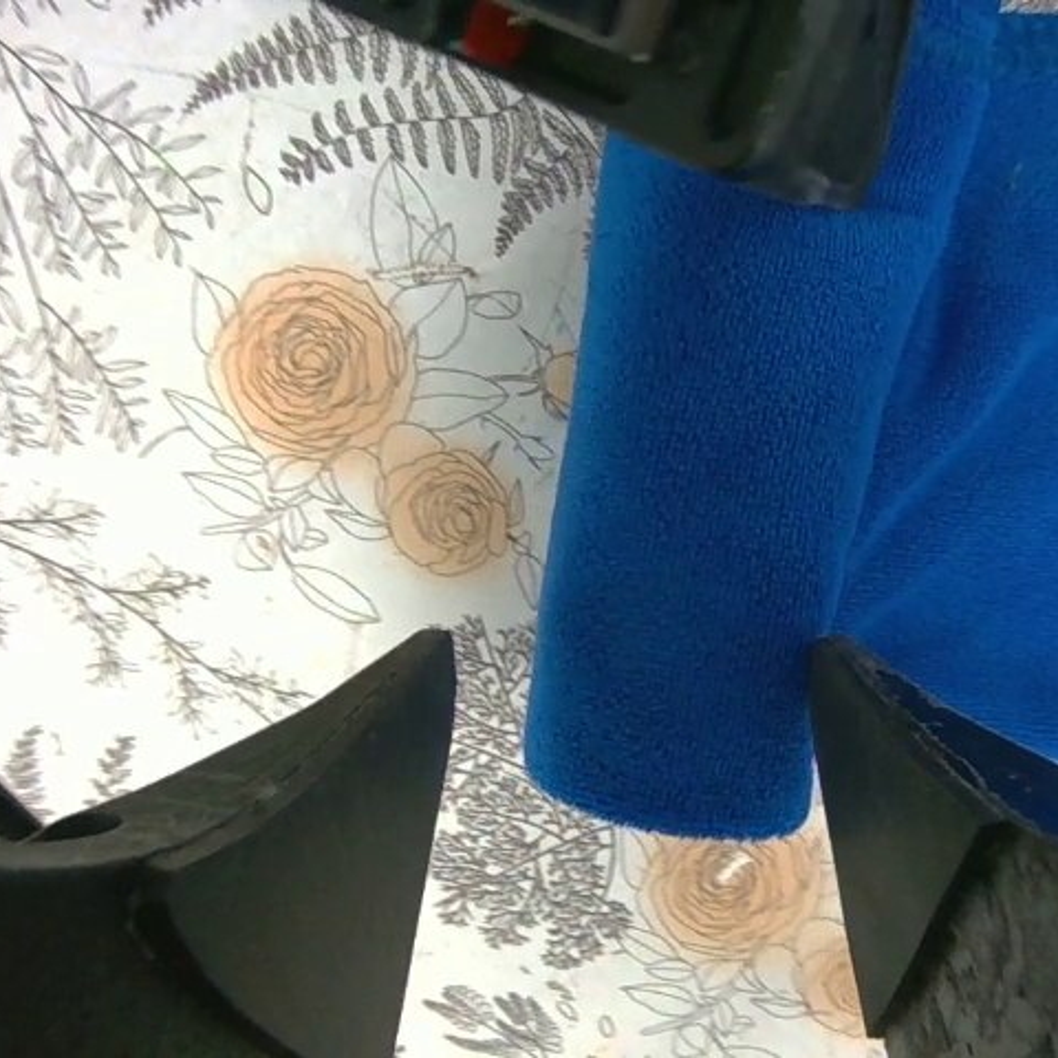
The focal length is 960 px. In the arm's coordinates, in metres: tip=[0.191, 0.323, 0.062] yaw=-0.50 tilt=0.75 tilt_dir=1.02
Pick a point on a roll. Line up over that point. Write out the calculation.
Roll: at (706, 508)
Where the gripper would land: (627, 639)
Gap right in the image ≈ 0.013 m
Gap up in the image ≈ 0.022 m
Image right, in the arm's axes = (cos(yaw), sin(yaw)) = (cos(-0.50), sin(-0.50)) = (0.878, -0.479)
Image up, in the arm's axes = (-sin(yaw), cos(yaw)) = (0.479, 0.878)
Move = gap right × image right + gap up × image up = 0.013 × (0.878, -0.479) + 0.022 × (0.479, 0.878) = (0.022, 0.013) m
Target = tip + move = (0.191, 0.323) + (0.022, 0.013) = (0.213, 0.336) m
Distance to move = √(0.022² + 0.013²) = 0.026 m
Lined up before the move (within 0.02 m)? 0.026 ≥ 0.02, so no
